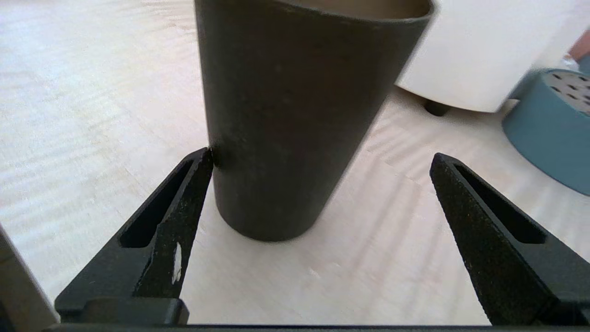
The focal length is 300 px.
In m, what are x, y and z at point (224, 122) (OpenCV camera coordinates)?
(-0.028, -0.018, 0.119)

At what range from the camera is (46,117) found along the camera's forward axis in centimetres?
20.6

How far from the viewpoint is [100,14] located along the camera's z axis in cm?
33.1

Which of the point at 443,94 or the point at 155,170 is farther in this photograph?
the point at 443,94

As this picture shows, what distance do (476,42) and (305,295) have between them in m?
0.238

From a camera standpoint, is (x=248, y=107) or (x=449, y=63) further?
(x=449, y=63)

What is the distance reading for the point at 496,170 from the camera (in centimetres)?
25.3

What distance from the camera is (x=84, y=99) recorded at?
226 millimetres

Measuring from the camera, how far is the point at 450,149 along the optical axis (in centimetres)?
26.3

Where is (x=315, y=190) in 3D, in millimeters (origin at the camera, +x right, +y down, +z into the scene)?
(9, 10, 140)

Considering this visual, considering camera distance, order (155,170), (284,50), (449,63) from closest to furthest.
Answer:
(284,50) < (155,170) < (449,63)

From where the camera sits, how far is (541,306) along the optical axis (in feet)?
0.229

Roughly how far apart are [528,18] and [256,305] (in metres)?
0.279

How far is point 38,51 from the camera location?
26.0 centimetres

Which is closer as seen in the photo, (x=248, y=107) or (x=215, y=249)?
(x=248, y=107)

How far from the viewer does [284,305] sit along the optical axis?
0.144 meters

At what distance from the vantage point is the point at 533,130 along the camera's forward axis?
0.261 meters

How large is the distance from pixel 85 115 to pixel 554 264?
0.865ft

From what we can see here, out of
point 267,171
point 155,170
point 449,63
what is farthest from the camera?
point 449,63

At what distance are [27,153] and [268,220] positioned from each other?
0.158m

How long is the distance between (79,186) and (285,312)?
0.450ft

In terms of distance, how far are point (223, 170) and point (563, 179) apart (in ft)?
0.937

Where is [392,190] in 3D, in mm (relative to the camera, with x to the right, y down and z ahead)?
(68, 15, 213)
